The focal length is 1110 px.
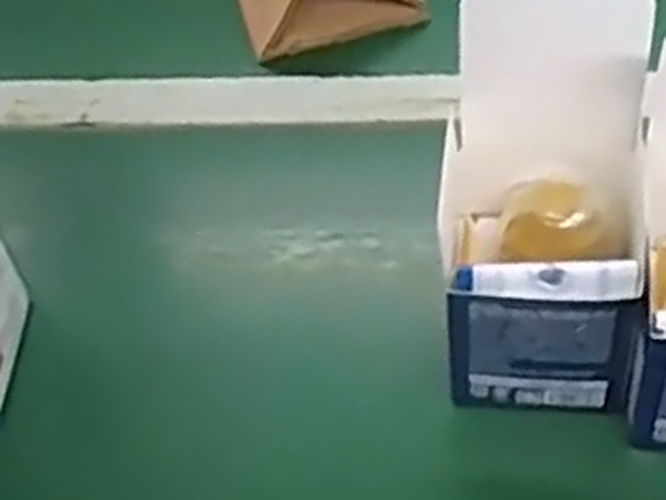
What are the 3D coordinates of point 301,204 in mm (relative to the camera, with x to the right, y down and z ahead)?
(-20, -30, 724)

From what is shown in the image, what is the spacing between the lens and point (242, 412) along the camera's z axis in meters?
0.715

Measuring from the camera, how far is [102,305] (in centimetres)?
67.2

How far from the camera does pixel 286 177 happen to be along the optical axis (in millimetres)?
715

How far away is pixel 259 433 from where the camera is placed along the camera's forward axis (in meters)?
0.718

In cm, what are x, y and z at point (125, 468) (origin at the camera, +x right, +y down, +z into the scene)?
(-12.4, 13.0, 68.4)

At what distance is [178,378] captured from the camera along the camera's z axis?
0.699 meters

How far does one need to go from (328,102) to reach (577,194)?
0.229 metres

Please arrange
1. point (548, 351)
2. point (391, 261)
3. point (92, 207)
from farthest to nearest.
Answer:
point (391, 261)
point (92, 207)
point (548, 351)

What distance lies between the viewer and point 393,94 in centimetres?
67.7

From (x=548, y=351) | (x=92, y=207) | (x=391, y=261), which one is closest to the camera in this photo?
(x=548, y=351)

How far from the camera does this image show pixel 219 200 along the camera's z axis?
701mm

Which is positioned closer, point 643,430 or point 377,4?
point 643,430

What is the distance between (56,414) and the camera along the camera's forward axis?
2.163ft

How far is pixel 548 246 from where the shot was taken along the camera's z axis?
0.487 m

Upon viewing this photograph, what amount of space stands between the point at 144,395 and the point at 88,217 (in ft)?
0.378

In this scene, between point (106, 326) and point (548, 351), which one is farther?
point (106, 326)

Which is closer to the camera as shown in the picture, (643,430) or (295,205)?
(643,430)

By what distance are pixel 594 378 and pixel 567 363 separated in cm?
1.8

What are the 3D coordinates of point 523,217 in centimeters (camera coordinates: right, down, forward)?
(8.6, -1.5, 49.6)

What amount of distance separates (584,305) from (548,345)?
0.106 ft

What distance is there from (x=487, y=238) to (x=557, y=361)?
0.064 metres

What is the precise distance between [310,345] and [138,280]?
0.121 m
